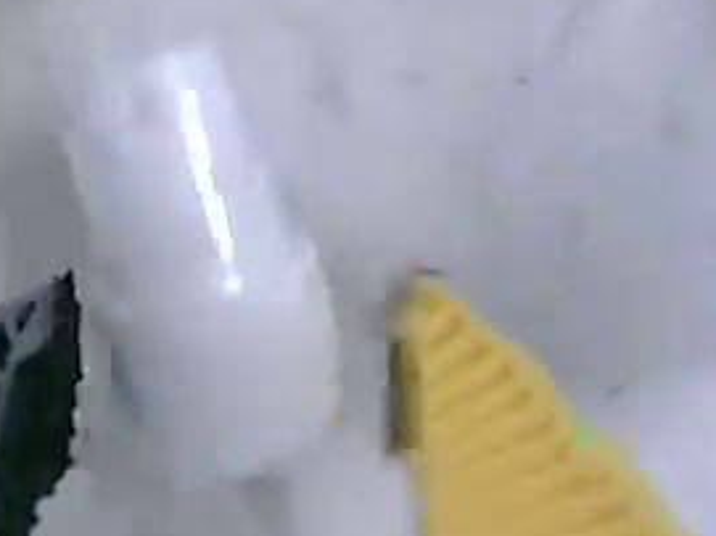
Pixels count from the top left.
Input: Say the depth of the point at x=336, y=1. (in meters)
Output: 0.140m
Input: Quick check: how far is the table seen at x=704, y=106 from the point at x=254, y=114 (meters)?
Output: 0.056m
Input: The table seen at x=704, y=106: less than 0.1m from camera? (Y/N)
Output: N
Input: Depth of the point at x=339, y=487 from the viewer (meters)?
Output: 0.159m
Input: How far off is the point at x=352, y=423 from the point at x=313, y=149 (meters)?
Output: 0.037m
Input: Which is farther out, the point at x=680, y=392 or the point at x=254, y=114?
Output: the point at x=680, y=392
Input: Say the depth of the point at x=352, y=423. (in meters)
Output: 0.158m
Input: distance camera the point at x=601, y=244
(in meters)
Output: 0.158m
